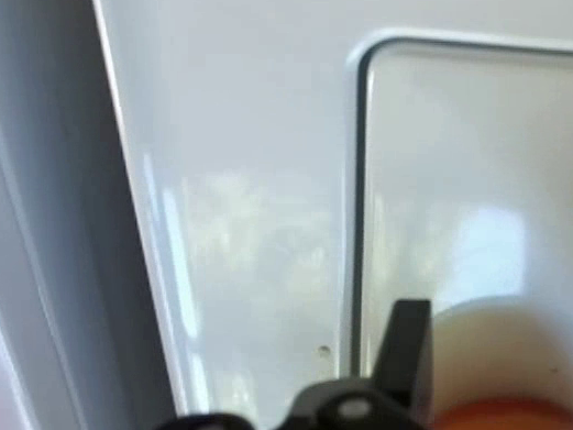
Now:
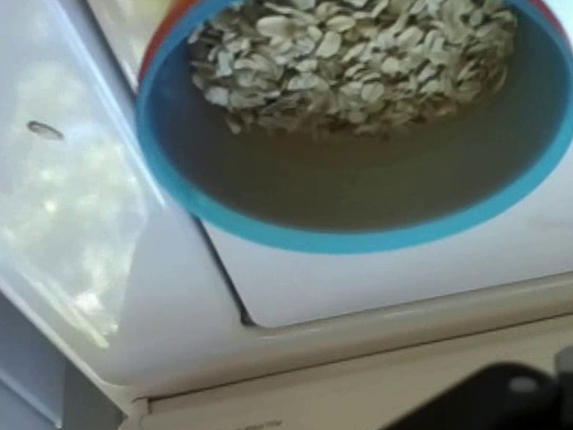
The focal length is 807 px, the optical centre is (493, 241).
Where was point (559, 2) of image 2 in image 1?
out of view
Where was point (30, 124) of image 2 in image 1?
out of view
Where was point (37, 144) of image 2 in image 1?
out of view
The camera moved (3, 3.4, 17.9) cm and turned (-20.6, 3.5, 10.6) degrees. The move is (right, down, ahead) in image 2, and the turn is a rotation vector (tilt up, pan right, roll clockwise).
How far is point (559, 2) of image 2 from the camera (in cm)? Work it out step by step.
Same point in image 1: out of view, so can't triangulate
Depth by eye ≈ 27.1 cm
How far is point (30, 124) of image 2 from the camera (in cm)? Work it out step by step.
Same point in image 1: out of view, so can't triangulate
Depth by eye ≈ 26.5 cm
